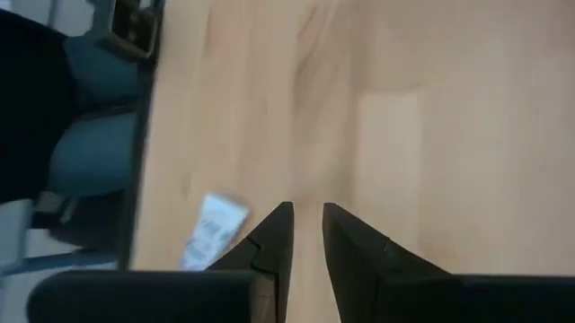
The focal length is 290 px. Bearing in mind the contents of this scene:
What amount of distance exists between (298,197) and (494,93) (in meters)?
0.145

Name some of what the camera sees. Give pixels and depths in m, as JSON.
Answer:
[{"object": "tube", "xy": [211, 231], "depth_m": 0.229}]

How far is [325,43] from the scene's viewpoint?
0.744 feet

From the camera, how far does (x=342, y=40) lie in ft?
0.728

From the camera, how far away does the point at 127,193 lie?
0.286 meters

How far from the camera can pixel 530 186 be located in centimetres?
16.8

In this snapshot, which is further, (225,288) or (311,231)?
(311,231)

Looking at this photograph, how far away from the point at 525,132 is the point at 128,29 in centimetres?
31.6

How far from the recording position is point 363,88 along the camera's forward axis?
0.212 m

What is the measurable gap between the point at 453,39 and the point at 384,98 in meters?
0.057

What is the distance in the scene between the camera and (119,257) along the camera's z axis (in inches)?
11.01

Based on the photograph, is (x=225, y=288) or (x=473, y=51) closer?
(x=225, y=288)

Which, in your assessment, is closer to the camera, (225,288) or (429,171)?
(225,288)

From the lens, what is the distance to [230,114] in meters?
0.251

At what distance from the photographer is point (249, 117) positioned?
0.244m

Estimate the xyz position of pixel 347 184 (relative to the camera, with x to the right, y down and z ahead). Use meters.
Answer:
(0.044, 0.015, 0.208)

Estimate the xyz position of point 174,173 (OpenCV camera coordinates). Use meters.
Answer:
(-0.101, 0.009, 0.266)
